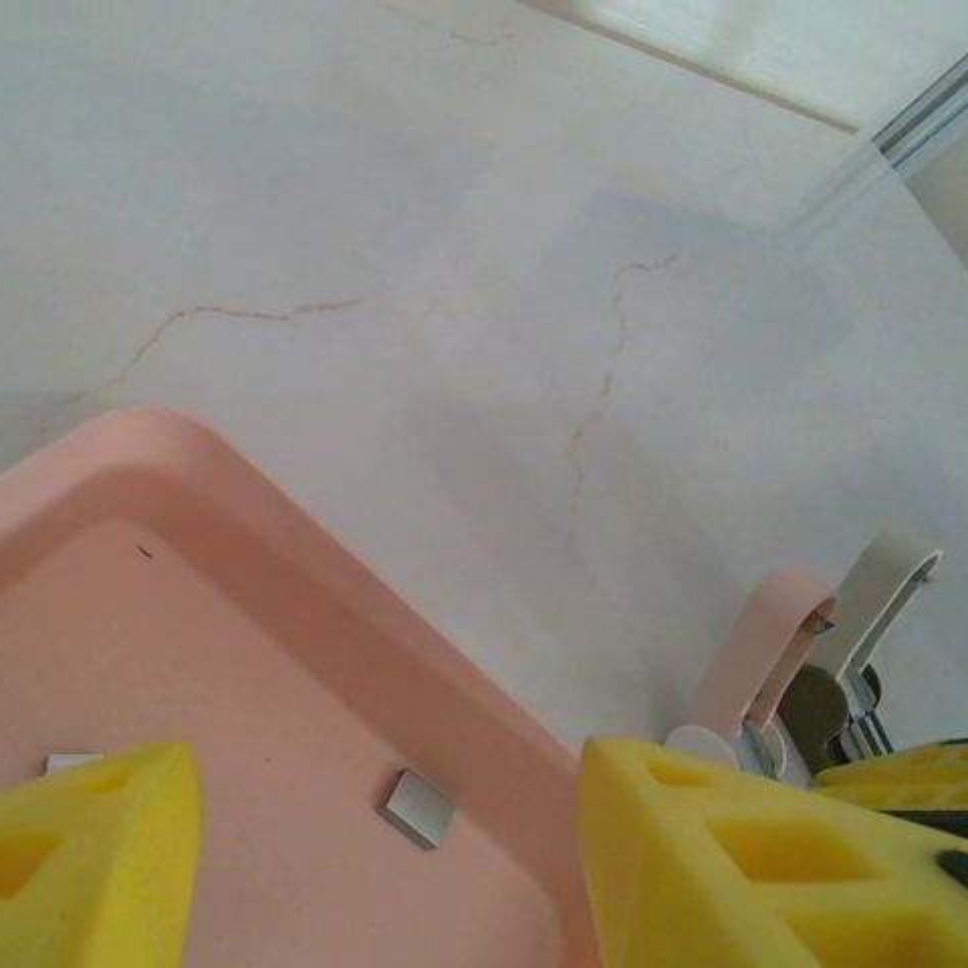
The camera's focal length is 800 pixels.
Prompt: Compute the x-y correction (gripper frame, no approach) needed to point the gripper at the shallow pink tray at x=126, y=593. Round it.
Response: left 6 cm, then down 4 cm

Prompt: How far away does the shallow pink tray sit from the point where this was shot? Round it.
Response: 20 cm

